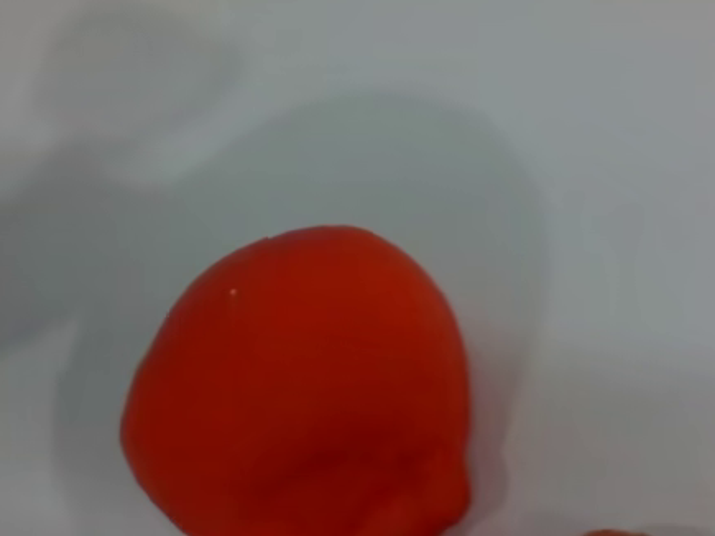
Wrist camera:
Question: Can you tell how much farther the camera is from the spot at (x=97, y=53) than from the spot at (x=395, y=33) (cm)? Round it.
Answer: about 7 centimeters

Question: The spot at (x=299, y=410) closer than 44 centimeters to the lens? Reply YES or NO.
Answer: YES

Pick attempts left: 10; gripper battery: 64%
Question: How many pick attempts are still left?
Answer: There are 10 pick attempts left.

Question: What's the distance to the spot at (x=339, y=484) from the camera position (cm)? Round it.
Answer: about 22 centimeters

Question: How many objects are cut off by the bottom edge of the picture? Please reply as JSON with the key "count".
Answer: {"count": 2}

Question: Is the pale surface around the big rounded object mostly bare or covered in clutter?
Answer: Mostly bare

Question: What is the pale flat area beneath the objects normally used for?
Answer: Resting things on

